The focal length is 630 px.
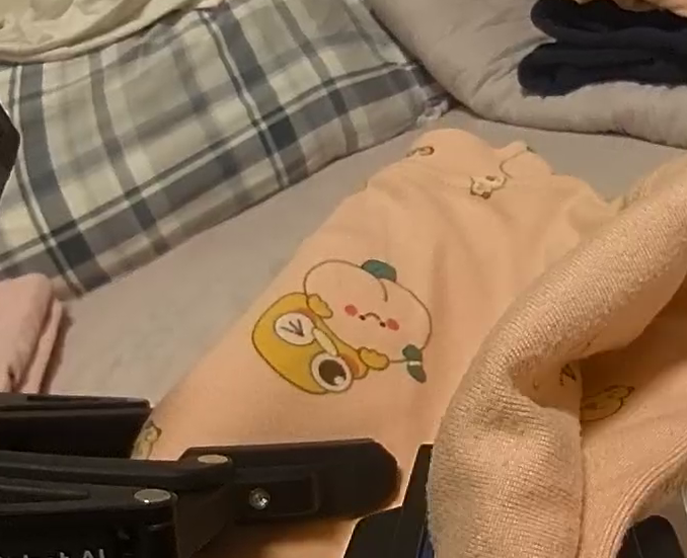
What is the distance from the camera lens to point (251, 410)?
0.12 m

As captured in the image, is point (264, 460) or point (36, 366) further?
point (36, 366)

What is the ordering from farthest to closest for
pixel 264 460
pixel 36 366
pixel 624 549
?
1. pixel 36 366
2. pixel 264 460
3. pixel 624 549

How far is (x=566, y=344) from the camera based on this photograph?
0.08m

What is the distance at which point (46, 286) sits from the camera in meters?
0.48

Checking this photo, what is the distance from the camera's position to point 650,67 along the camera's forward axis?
0.45 m

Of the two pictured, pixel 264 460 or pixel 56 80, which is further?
pixel 56 80

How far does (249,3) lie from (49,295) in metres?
0.34

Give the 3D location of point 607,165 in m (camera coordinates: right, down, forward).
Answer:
(0.203, -0.092, 0.450)

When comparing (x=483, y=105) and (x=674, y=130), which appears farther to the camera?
(x=483, y=105)

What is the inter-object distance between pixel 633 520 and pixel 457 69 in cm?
59.2

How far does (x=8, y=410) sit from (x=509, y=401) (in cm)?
11.9

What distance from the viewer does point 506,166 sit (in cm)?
16.4

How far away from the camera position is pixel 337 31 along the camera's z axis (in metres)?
0.61

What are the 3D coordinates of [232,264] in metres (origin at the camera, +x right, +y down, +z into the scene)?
(-0.087, -0.011, 0.477)

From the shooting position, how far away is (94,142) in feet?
1.71

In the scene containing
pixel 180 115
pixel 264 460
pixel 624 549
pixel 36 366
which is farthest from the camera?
pixel 180 115

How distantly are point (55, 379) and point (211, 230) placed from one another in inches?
7.71

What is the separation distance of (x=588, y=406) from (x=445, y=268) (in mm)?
56

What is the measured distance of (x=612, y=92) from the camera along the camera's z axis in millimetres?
482

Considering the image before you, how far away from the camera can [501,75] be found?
1.887ft

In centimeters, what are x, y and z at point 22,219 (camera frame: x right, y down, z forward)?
(-28.8, -5.4, 49.6)

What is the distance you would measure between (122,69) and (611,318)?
0.57 metres
